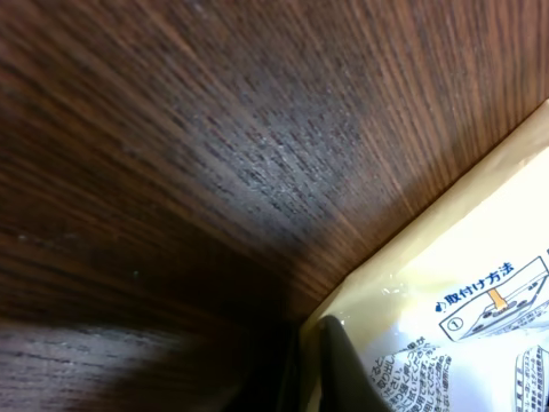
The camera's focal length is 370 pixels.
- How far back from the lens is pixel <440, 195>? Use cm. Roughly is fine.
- It's about 10 cm away.
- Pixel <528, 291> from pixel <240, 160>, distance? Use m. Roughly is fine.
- Somewhere around 0.09 m.
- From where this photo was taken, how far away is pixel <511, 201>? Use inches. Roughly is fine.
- Pixel <511, 201> sits about 4 in away.
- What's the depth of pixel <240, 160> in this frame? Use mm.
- 61 mm, roughly.
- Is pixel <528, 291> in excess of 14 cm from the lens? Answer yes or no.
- No.
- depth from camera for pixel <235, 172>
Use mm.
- About 62 mm from the camera.
